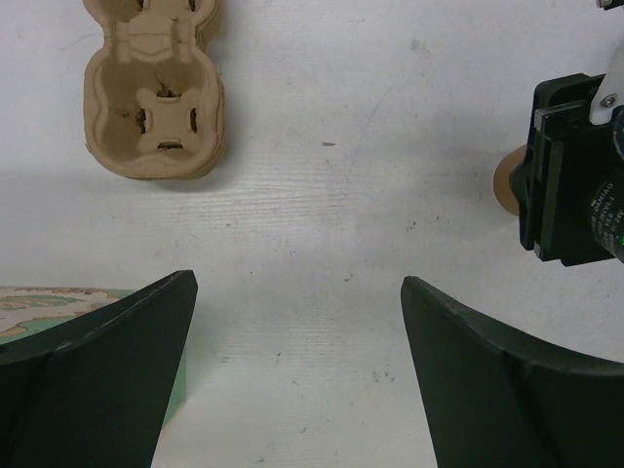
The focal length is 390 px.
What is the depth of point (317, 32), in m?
0.366
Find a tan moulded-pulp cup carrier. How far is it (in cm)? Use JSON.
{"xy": [154, 101], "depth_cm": 33.4}
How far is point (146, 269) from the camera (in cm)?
36.6
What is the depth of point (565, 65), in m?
0.373
